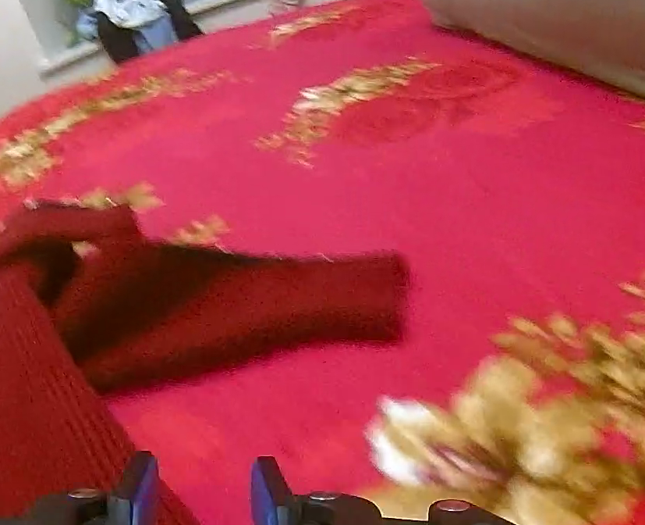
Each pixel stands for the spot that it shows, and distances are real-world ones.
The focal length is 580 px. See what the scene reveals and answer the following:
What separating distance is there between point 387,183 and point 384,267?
0.495 ft

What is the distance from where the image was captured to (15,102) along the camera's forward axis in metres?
1.914

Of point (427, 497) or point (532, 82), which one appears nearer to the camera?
point (427, 497)

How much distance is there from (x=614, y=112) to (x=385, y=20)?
25.86 inches

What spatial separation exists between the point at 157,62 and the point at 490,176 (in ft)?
3.592

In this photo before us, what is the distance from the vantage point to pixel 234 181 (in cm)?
58.7

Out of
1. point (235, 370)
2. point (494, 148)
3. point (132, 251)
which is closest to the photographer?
point (235, 370)

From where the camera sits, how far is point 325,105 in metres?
0.732

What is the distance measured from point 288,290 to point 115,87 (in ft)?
3.404

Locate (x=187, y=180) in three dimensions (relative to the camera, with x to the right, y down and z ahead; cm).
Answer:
(-14.5, -9.1, 62.5)

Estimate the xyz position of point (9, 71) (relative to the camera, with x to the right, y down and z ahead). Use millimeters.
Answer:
(-1101, -736, 1846)

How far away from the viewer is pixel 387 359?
1.052ft

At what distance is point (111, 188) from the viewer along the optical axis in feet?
2.198

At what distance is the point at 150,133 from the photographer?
0.825m

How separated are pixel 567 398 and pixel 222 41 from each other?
1247 mm

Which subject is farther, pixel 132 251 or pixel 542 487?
pixel 132 251

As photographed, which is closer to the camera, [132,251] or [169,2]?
[132,251]

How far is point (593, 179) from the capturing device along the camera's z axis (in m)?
0.447

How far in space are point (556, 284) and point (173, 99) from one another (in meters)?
0.780

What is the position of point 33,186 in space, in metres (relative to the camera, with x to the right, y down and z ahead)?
(-0.418, -0.121, 0.781)

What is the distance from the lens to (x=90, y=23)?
1876 mm

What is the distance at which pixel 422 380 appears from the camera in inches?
11.88

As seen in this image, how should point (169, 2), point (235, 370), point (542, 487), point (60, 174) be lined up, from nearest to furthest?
point (542, 487) < point (235, 370) < point (60, 174) < point (169, 2)
